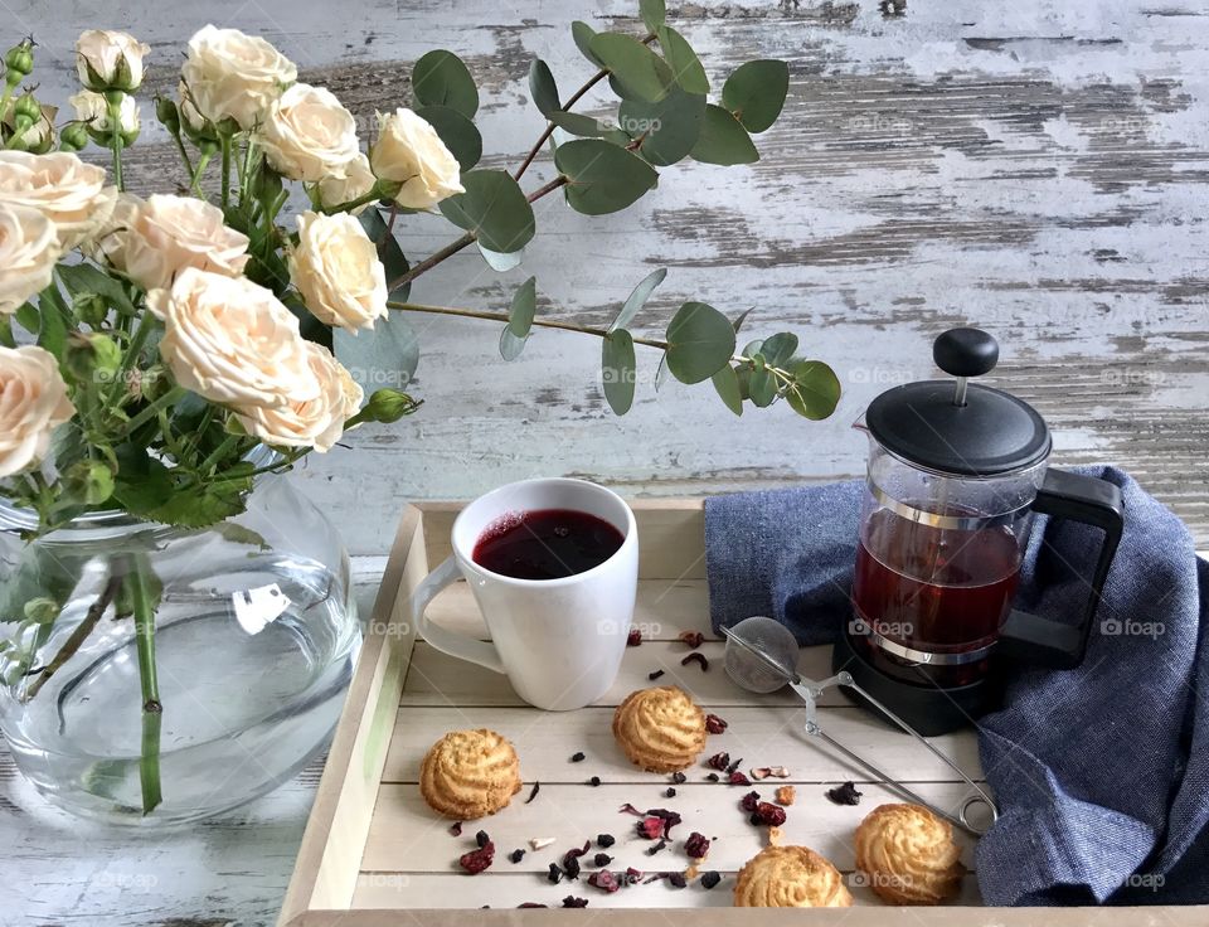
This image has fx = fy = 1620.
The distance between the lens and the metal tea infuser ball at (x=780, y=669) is 73 centimetres.
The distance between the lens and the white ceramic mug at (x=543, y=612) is 69 centimetres.
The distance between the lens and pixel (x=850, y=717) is 73 centimetres.
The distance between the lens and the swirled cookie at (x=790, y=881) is 63 centimetres.
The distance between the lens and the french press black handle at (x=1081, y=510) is 67 centimetres.
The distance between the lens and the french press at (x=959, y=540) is 72 centimetres.
